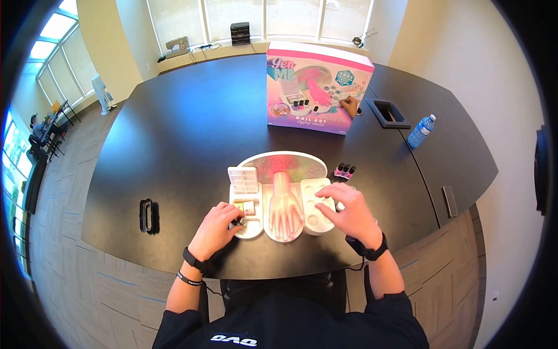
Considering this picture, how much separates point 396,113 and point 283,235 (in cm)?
88.0

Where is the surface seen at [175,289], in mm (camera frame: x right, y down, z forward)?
(-235, 277, 299)

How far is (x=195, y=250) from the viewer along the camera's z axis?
0.327 m

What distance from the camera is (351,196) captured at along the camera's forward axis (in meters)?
0.305

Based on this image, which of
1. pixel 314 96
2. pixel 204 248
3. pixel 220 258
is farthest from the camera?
pixel 314 96

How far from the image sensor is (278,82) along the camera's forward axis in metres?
0.497

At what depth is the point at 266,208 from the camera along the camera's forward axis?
48.7 cm

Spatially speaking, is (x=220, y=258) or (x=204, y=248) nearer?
(x=204, y=248)

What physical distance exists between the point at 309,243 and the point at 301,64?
0.502 m

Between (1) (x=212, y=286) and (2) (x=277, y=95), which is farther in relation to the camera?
(1) (x=212, y=286)

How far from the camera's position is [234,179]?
1.488ft

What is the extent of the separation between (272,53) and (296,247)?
537mm

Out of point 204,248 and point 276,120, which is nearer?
point 204,248

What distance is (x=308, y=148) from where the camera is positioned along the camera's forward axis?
62.8cm

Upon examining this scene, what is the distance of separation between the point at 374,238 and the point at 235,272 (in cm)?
35.5

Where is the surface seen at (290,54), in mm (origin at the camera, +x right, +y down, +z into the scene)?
(40, -316, 412)

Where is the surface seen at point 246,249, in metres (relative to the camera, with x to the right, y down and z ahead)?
(-0.081, 0.215, 0.451)

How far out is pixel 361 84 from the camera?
450 millimetres

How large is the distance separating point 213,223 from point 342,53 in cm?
55.5

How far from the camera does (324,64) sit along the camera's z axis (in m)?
0.420

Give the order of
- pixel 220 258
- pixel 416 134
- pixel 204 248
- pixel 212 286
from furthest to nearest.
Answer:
pixel 212 286, pixel 416 134, pixel 220 258, pixel 204 248

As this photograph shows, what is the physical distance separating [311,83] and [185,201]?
530 mm

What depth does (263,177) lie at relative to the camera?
562 millimetres
